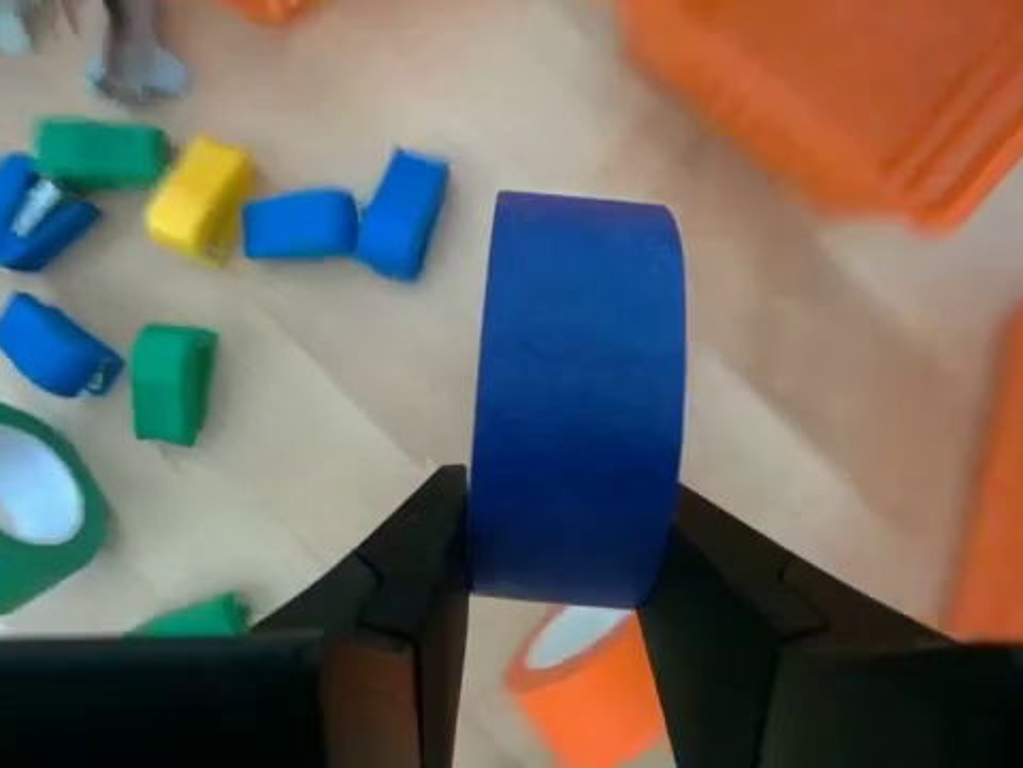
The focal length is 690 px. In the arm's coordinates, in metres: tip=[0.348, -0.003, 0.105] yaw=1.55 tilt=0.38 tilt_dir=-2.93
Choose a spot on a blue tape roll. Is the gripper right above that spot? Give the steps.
Blue tape roll: at (582, 395)
Spot straight below the gripper: (559, 500)
Error right in the image ≈ 0.003 m
Error up in the image ≈ 0.017 m
Image right, in the arm's axes = (cos(yaw), sin(yaw)) = (cos(1.55), sin(1.55)) = (0.021, 1.000)
Image up, in the arm's axes = (-sin(yaw), cos(yaw)) = (-1.000, 0.021)
Move = error right * image right + error up * image up = 0.003 * (0.021, 1.000) + 0.017 * (-1.000, 0.021) = (-0.017, 0.003) m
New position = tip + move = (0.348, -0.003) + (-0.017, 0.003) = (0.331, 0.000) m
Length of the move = sqrt((-0.017)^2 + 0.003^2) = 0.017 m
Lined up (within 0.02 m)? 0.017 < 0.02, so yes
